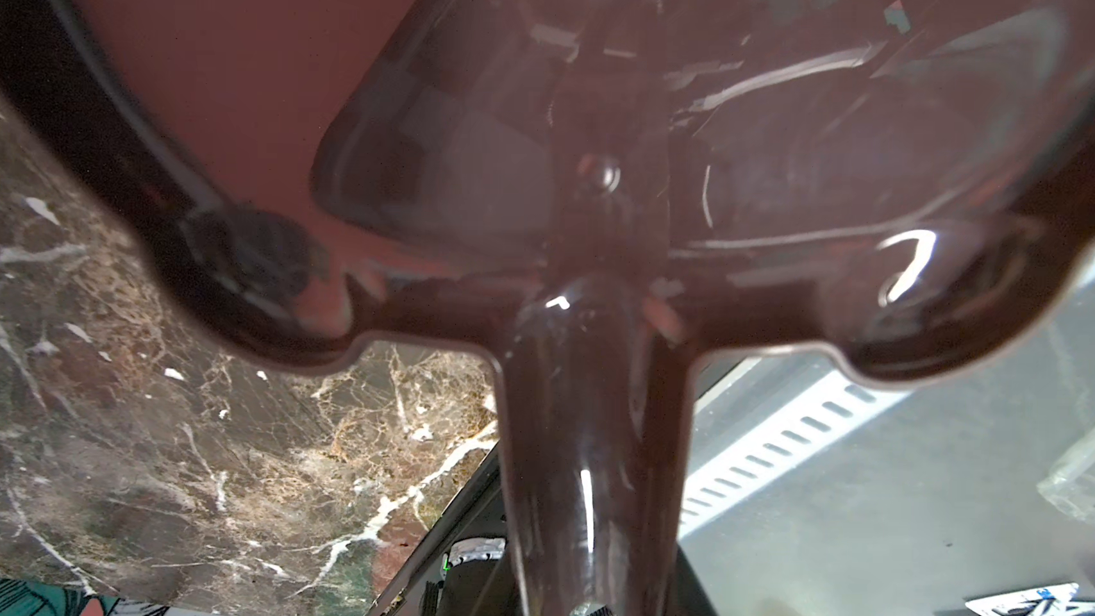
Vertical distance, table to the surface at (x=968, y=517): 0 mm
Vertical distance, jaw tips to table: 79 mm
